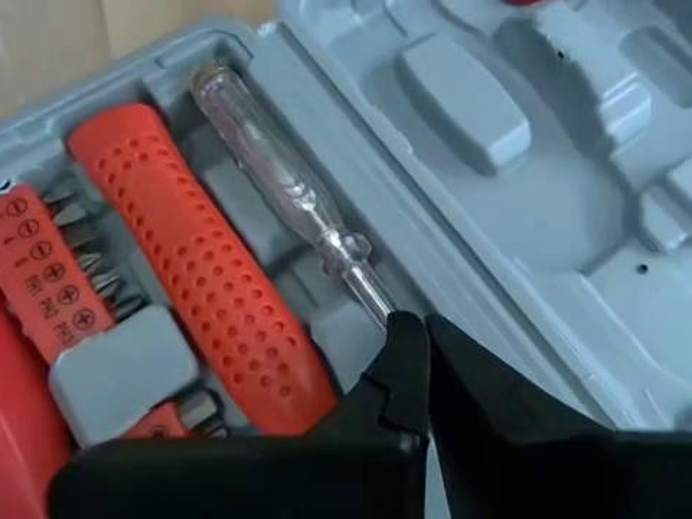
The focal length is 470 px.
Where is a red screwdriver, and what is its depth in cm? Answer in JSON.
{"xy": [198, 267], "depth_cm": 11.3}
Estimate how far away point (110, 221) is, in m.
0.126
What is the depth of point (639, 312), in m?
0.132
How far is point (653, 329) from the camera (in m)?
0.131
